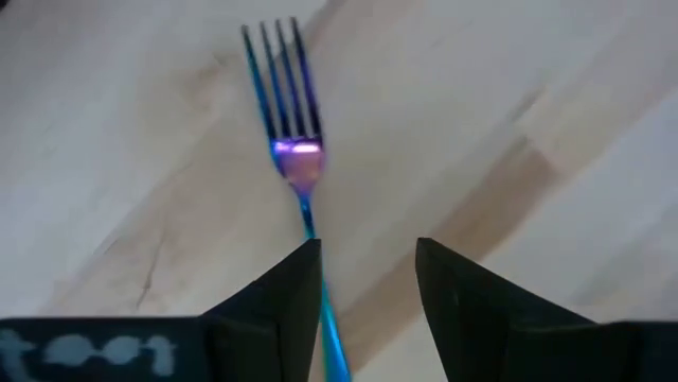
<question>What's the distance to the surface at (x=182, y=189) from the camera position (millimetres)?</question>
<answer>~151 mm.</answer>
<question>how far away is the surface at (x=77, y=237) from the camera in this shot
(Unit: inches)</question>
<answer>~6 in.</answer>
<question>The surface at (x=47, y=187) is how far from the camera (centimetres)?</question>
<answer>~15 cm.</answer>
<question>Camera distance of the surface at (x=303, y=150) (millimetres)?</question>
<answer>~148 mm.</answer>
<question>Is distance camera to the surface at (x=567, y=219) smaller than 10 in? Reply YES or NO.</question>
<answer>YES.</answer>
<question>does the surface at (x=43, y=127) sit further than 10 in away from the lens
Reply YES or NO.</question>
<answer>NO.</answer>
